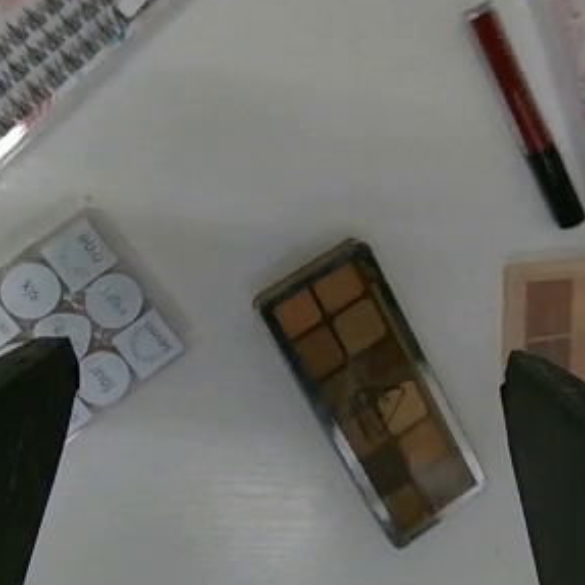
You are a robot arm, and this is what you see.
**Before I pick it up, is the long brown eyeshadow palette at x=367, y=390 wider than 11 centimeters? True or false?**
false

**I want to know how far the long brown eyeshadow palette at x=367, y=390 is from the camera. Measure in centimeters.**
around 33.6 centimeters

